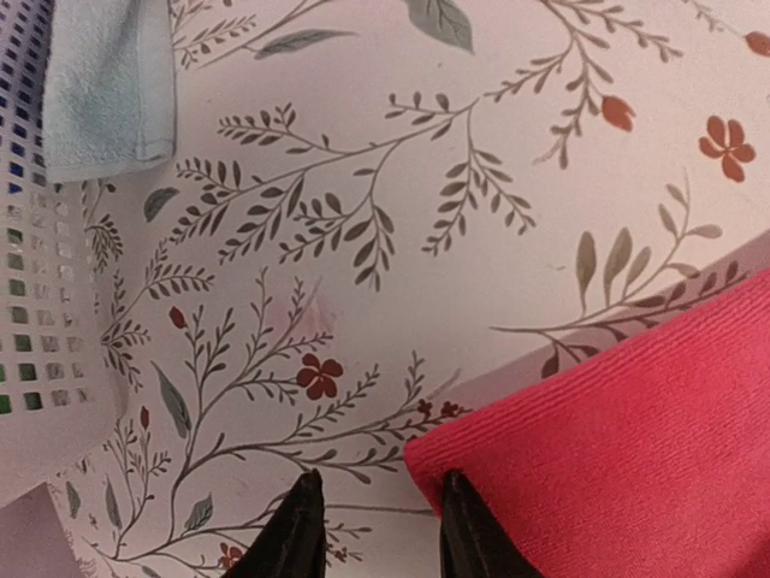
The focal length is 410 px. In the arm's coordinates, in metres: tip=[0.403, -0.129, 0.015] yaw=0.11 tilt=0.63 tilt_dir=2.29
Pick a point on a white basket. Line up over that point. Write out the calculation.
White basket: pixel (57, 391)
Where the gripper would land: (398, 475)
Error right in the picture: about -0.119 m
Error up in the picture: about 0.013 m
Picture right, in the arm's axes = (cos(yaw), sin(yaw)) = (cos(0.11), sin(0.11)) = (0.994, 0.110)
Picture up, in the arm's axes = (-sin(yaw), cos(yaw)) = (-0.110, 0.994)
Move = error right * picture right + error up * picture up = -0.119 * (0.994, 0.110) + 0.013 * (-0.110, 0.994) = (-0.120, 0.000) m
Target = tip + move = (0.403, -0.129) + (-0.120, 0.000) = (0.283, -0.129) m
Distance to move = sqrt((-0.120)^2 + 0.000^2) = 0.120 m
Already lined up (within 0.02 m)? 0.120 >= 0.02, so no
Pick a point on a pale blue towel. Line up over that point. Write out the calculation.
Pale blue towel: pixel (108, 101)
Where the gripper would land: (398, 475)
Error right in the picture: about -0.117 m
Error up in the picture: about 0.130 m
Picture right, in the arm's axes = (cos(yaw), sin(yaw)) = (cos(0.11), sin(0.11)) = (0.994, 0.110)
Picture up, in the arm's axes = (-sin(yaw), cos(yaw)) = (-0.110, 0.994)
Move = error right * picture right + error up * picture up = -0.117 * (0.994, 0.110) + 0.130 * (-0.110, 0.994) = (-0.131, 0.116) m
Target = tip + move = (0.403, -0.129) + (-0.131, 0.116) = (0.272, -0.013) m
Distance to move = sqrt((-0.131)^2 + 0.116^2) = 0.175 m
Already lined up (within 0.02 m)? 0.175 >= 0.02, so no
